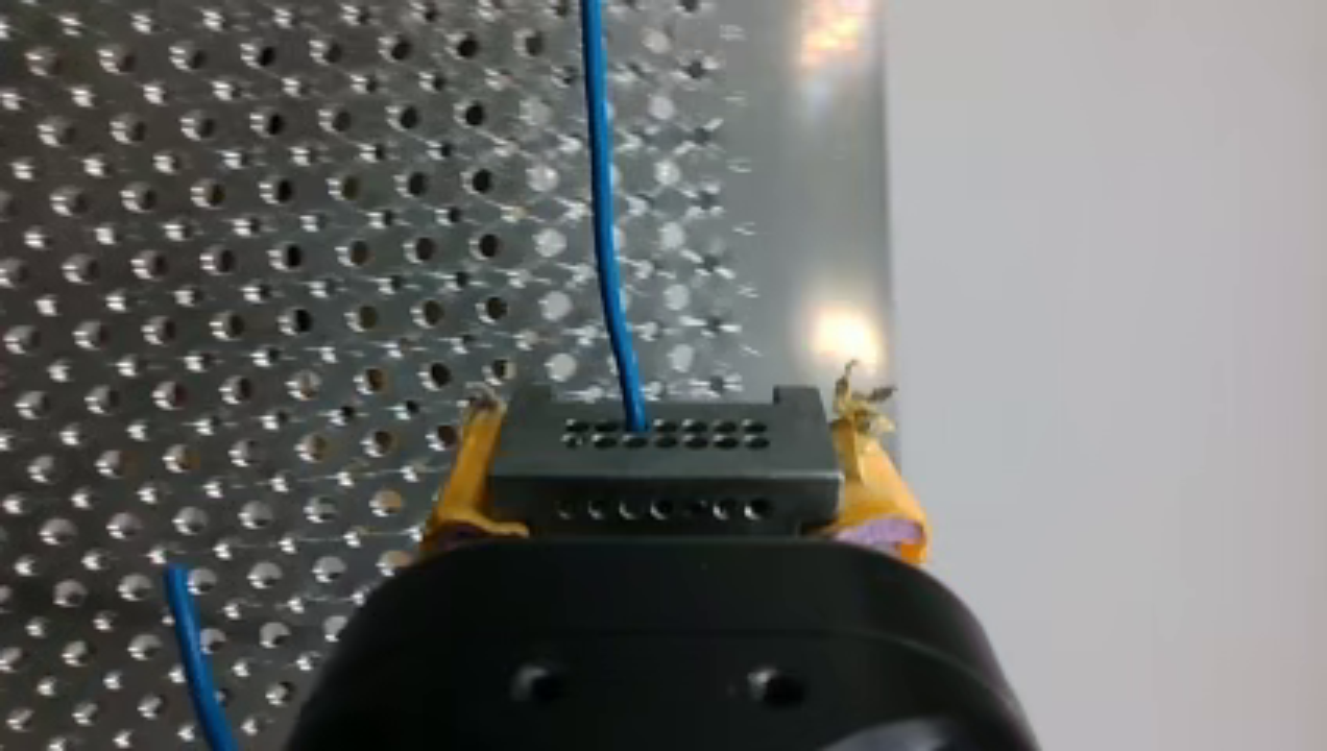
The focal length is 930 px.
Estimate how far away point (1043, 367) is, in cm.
33.5
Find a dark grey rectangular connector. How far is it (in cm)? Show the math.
Location: (730, 467)
Opposite edges: (492, 461), (837, 461)
Apparent size = 837 − 492 = 345 px
Physical size ≈ 4.4 cm
Depth = focal length × physical size ÷ apparent size = 930 × 4.4 ÷ 345 = 11.9 cm
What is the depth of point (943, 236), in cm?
32.3
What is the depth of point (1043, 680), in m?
0.357
